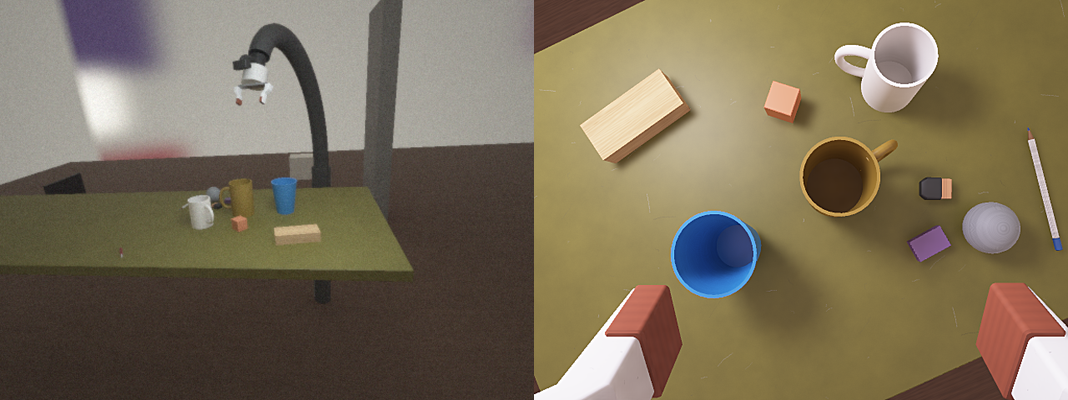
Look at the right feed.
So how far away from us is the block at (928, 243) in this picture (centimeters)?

41.2

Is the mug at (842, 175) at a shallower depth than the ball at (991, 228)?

No

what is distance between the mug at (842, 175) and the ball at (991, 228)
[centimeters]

17.0

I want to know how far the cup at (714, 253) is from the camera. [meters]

0.424

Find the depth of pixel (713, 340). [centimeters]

43.2

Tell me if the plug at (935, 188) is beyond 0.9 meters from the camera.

No

